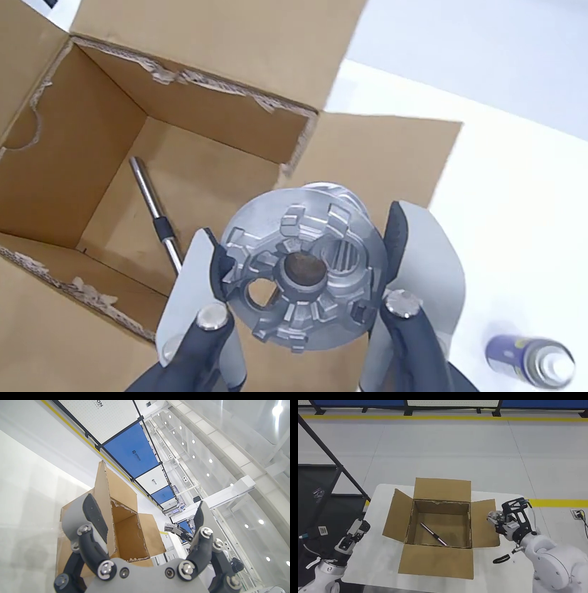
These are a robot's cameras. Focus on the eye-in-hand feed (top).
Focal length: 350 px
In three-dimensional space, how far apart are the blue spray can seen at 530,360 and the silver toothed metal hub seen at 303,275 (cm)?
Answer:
Around 27.1 centimeters
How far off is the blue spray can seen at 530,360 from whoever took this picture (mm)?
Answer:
Around 292 millimeters
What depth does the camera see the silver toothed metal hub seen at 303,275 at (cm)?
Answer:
Around 13.2 centimeters
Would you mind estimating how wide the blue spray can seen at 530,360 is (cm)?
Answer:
Around 4.0 centimeters
